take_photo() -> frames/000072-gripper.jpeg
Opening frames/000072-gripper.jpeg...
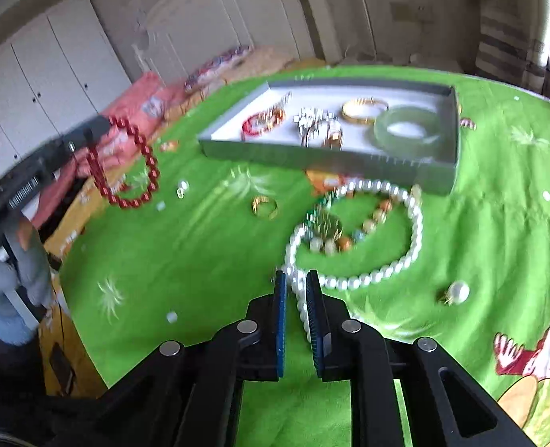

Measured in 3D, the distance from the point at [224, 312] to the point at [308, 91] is 33 cm.
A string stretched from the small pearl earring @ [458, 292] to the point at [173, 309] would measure 21 cm.
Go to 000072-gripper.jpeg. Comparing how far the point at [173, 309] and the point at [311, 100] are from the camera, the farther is the point at [311, 100].
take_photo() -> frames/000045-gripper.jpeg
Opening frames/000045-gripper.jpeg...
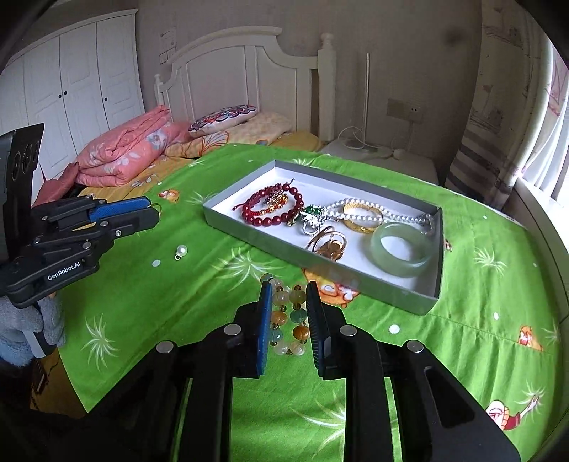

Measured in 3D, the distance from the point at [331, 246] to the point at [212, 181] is 28 cm.
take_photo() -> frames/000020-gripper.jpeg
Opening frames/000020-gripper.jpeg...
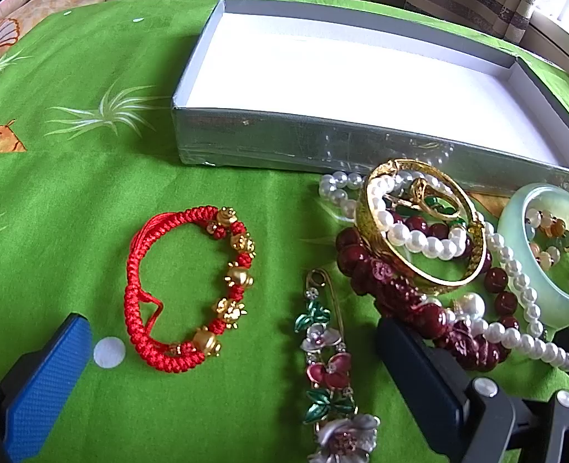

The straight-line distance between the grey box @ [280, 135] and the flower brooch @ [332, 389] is 10 cm.
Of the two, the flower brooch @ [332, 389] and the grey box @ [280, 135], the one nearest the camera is the flower brooch.
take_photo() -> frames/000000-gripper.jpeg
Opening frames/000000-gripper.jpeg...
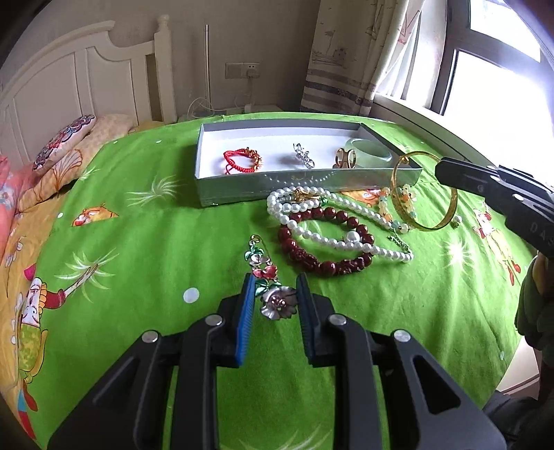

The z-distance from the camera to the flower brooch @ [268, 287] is 12 cm.
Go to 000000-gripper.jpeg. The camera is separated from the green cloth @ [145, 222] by 18 cm.
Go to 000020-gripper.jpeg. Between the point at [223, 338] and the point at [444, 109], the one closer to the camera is the point at [223, 338].
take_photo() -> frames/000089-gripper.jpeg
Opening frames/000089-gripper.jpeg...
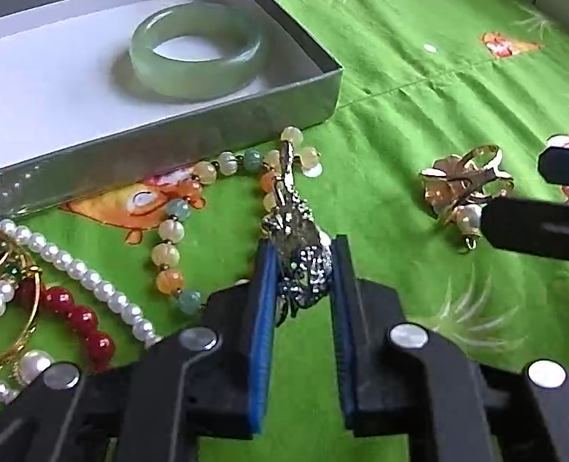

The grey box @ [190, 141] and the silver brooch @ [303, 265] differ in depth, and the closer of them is the silver brooch.
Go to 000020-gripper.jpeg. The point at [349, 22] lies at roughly 25 cm from the camera.
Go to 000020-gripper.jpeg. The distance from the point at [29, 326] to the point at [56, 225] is 5 cm.
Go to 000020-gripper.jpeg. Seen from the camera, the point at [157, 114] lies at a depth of 18 cm.
